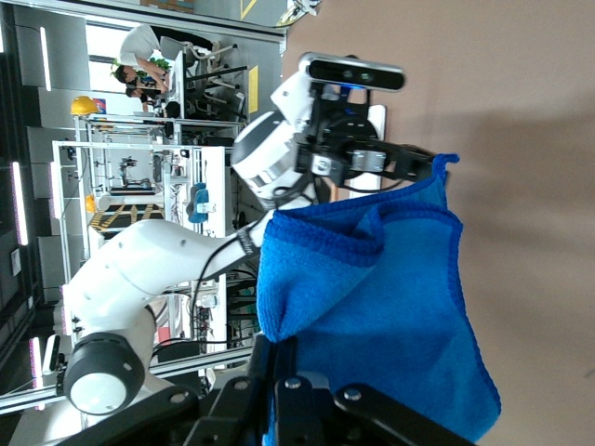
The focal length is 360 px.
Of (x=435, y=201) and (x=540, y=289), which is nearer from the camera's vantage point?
(x=435, y=201)

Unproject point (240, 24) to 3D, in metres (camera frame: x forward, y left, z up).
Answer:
(1.223, 0.204, 0.685)

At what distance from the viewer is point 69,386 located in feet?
1.480

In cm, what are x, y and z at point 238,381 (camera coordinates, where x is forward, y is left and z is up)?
(11.8, 2.0, -5.2)

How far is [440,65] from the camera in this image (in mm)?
631

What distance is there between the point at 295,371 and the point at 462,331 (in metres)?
0.074

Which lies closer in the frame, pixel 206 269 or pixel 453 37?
pixel 206 269

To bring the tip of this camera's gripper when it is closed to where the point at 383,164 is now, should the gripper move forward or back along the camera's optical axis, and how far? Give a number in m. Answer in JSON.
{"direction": "forward", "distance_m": 0.213}

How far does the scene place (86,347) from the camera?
1.555 feet

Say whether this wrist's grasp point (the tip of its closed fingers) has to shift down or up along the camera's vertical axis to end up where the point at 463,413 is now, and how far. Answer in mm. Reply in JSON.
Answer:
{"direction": "down", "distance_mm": 20}

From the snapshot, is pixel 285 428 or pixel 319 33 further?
pixel 319 33

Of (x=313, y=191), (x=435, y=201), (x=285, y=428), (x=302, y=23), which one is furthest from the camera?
(x=302, y=23)

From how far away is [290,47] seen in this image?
3.977ft

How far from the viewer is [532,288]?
1.632 ft

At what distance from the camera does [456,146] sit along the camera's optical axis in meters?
0.605

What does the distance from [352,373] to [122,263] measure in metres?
0.422

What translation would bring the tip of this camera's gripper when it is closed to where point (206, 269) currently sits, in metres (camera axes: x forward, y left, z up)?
(0.342, 0.120, -0.004)

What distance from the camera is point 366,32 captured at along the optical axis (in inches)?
32.17

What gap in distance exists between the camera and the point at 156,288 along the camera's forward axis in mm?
497

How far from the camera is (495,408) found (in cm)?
15.4

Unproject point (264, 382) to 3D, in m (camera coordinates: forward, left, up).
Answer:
(0.127, 0.013, -0.056)

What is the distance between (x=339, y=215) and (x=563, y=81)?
47.1 cm

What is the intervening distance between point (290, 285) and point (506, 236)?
1.638ft

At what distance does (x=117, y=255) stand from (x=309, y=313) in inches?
16.60

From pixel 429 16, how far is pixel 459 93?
17.2 cm

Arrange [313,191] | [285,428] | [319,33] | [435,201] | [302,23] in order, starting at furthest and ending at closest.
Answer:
[302,23] > [319,33] > [313,191] > [435,201] > [285,428]

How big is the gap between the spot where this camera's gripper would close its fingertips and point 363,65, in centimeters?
29.9
